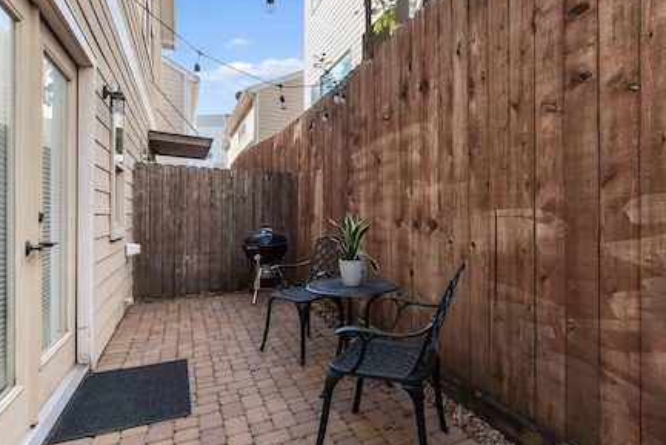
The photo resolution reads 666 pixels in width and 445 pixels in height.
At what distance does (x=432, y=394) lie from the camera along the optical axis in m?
2.68

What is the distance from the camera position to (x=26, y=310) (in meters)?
2.33

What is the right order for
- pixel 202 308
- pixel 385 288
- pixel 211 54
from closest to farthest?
1. pixel 385 288
2. pixel 202 308
3. pixel 211 54

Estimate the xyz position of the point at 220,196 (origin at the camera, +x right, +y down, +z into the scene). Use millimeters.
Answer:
(-1599, -390, 6198)

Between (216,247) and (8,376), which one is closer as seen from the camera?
(8,376)

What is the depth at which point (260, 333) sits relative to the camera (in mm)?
4144

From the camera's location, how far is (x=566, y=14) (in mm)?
1724

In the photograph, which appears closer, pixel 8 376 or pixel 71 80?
pixel 8 376

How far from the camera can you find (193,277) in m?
6.02

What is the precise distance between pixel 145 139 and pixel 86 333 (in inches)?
172

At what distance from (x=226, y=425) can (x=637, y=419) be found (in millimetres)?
2075

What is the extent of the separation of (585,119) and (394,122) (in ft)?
5.92

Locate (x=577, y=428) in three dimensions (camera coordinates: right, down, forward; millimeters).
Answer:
(1099, 924, 1712)

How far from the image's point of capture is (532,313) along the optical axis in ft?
6.37

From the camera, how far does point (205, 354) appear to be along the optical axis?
11.8 feet

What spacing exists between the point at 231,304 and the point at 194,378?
7.55 feet

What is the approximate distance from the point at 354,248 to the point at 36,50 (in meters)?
2.15

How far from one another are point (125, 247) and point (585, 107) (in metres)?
4.83

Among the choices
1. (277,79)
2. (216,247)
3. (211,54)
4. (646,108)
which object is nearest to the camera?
(646,108)

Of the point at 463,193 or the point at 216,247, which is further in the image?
the point at 216,247

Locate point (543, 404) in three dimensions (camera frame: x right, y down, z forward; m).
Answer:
(1.04, 0.89, 1.89)

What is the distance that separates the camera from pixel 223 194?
6220mm

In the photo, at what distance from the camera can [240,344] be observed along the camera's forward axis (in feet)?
12.6
